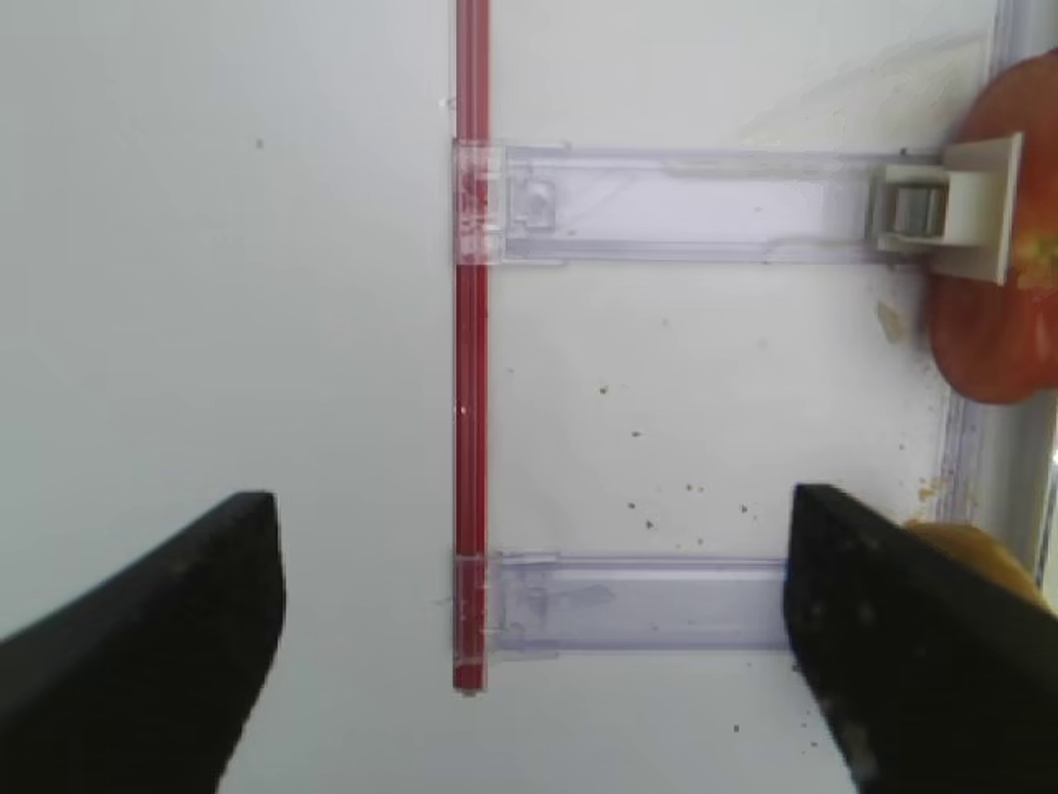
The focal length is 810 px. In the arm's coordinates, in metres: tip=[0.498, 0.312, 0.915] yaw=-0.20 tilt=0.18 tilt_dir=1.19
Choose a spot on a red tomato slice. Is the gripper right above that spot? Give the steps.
Red tomato slice: at (1000, 313)
Spot straight below the gripper: (514, 352)
Gap right in the picture ≈ 0.130 m
Gap up in the picture ≈ 0.020 m
Picture right, in the arm's axes = (cos(yaw), sin(yaw)) = (cos(-0.20), sin(-0.20)) = (0.980, -0.199)
Picture up, in the arm's axes = (-sin(yaw), cos(yaw)) = (0.199, 0.980)
Move = gap right * picture right + gap up * picture up = 0.130 * (0.980, -0.199) + 0.020 * (0.199, 0.980) = (0.131, -0.006) m
New position = tip + move = (0.498, 0.312) + (0.131, -0.006) = (0.629, 0.306) m
Length of the move = sqrt(0.131^2 + (-0.006)^2) = 0.131 m
Lined up (within 0.02 m)? 0.131 >= 0.02, so no
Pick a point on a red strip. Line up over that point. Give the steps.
Red strip: at (473, 331)
Spot straight below the gripper: (514, 352)
Gap right in the picture ≈ -0.014 m
Gap up in the picture ≈ 0.007 m
Picture right, in the arm's axes = (cos(yaw), sin(yaw)) = (cos(-0.20), sin(-0.20)) = (0.980, -0.199)
Picture up, in the arm's axes = (-sin(yaw), cos(yaw)) = (0.199, 0.980)
Move = gap right * picture right + gap up * picture up = -0.014 * (0.980, -0.199) + 0.007 * (0.199, 0.980) = (-0.012, 0.010) m
New position = tip + move = (0.498, 0.312) + (-0.012, 0.010) = (0.486, 0.322) m
Length of the move = sqrt((-0.012)^2 + 0.010^2) = 0.016 m
Lined up before moving (within 0.02 m)? 0.016 < 0.02, so yes
